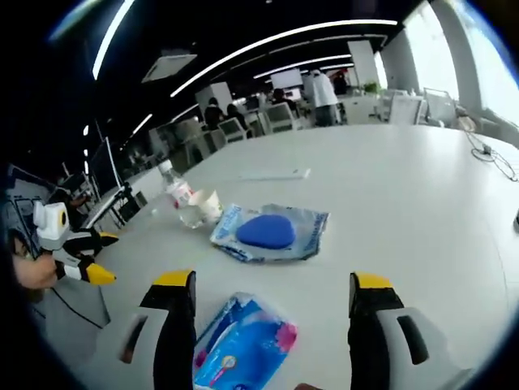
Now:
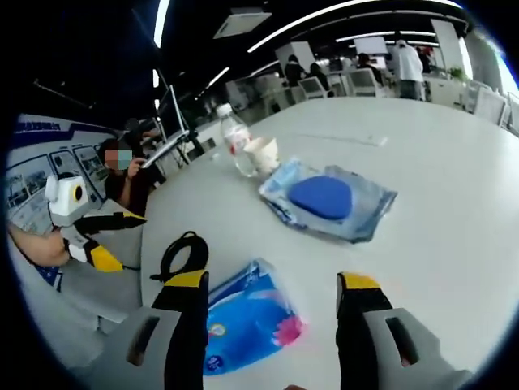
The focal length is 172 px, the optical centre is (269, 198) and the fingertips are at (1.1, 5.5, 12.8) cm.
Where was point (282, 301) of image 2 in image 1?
[270, 317]
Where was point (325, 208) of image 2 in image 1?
[273, 240]
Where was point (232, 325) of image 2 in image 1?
[240, 353]
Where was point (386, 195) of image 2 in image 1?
[320, 217]
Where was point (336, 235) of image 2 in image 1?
[290, 258]
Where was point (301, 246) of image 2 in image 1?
[263, 275]
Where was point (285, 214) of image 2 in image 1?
[240, 254]
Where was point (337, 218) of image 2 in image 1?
[286, 246]
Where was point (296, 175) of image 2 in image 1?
[239, 219]
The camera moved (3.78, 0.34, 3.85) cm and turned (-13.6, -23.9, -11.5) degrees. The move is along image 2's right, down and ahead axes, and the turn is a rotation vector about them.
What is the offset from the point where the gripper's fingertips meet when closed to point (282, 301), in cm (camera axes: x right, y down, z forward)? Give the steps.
In image 1: (270, 317)
Lens distortion: too large to triangulate
Depth: about 13.9 cm
Right of the camera: about 1.2 cm
Down from the camera: about 9.5 cm
Offset = (right, down, depth) - fingertips = (1.2, 9.5, 13.9) - (1.1, 5.5, 12.8) = (0.1, 4.0, 1.1) cm
Between the fingers? no
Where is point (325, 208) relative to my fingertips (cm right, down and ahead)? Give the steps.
In image 1: (273, 240)
Lens distortion: too large to triangulate
Depth: about 22.6 cm
Right of the camera: about 7.7 cm
Down from the camera: about 1.3 cm
Offset = (right, down, depth) - fingertips = (7.7, 1.3, 22.6) - (1.1, 5.5, 12.8) = (6.6, -4.2, 9.8) cm
Between the fingers? no
